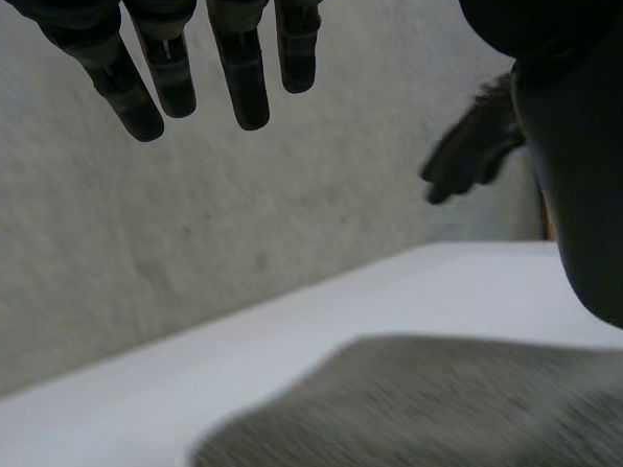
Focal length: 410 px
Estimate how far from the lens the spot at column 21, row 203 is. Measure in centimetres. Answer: 51.7 cm
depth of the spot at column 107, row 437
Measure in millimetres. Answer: 355 mm
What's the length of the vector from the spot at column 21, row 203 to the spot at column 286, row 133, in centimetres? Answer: 42.7 cm
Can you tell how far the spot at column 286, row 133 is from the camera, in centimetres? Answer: 75.3 cm
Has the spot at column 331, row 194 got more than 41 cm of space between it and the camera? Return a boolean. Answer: True
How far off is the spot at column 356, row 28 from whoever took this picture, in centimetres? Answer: 85.8 cm
